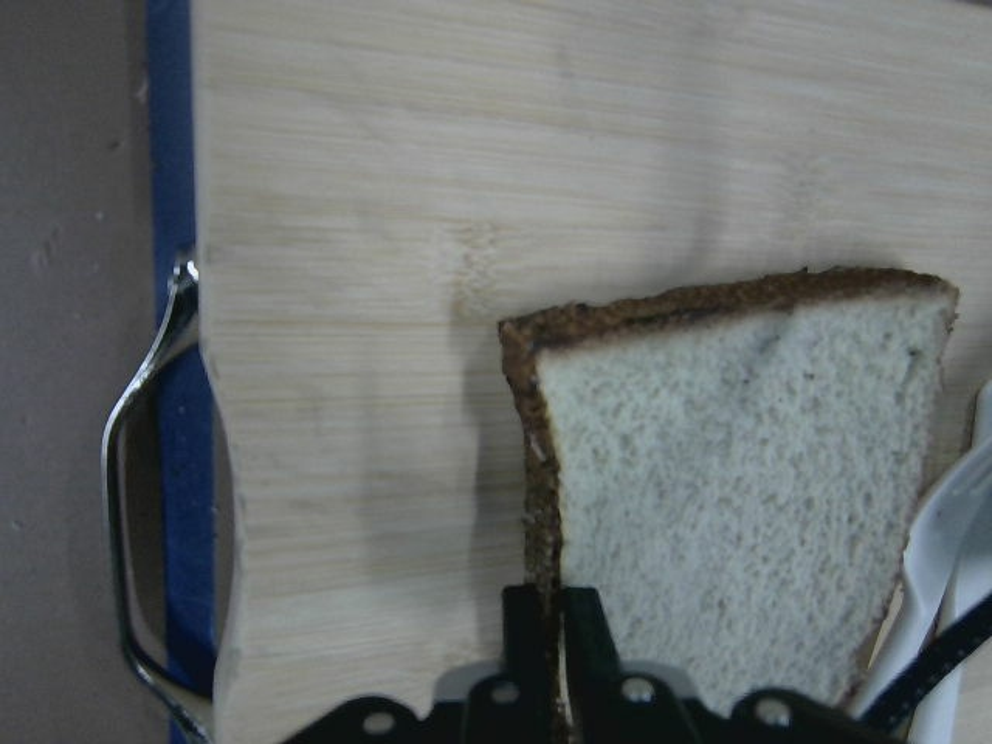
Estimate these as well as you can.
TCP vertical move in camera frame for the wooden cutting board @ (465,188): Up
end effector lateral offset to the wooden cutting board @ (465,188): 0.018 m to the left
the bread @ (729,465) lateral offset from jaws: 0.039 m to the right
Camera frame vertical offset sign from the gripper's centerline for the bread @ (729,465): Up
